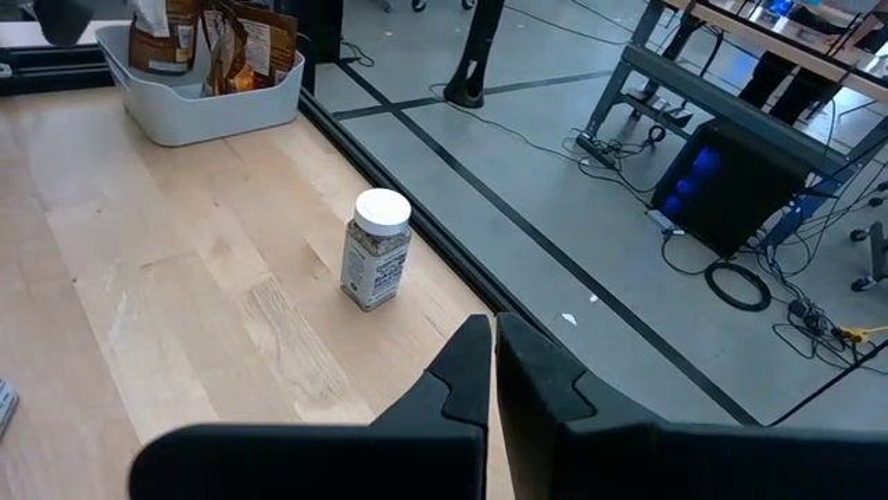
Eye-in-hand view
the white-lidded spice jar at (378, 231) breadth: 5.2 centimeters
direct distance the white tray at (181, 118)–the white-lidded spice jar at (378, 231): 29.9 centimeters
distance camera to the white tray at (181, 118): 48.4 centimeters
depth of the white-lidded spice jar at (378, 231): 35.2 centimeters
